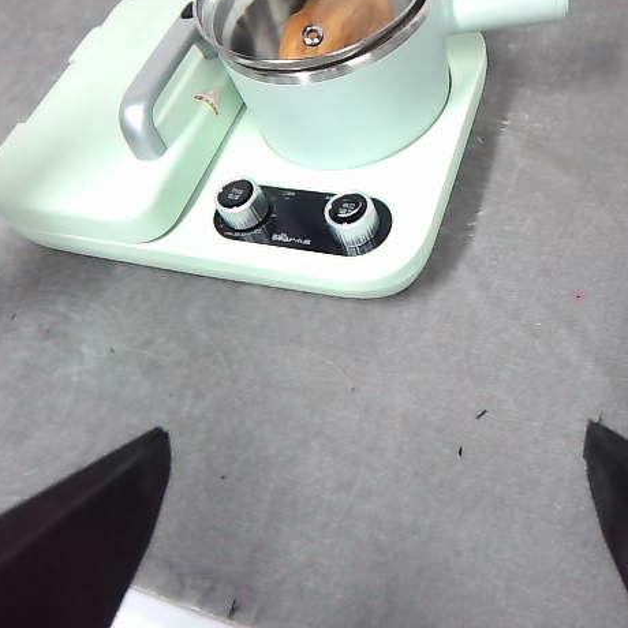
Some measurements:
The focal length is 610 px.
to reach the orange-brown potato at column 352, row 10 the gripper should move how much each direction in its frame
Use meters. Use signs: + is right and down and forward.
-0.016, -0.102, 0.339
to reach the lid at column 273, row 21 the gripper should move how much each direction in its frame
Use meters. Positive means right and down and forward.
-0.071, -0.096, 0.362
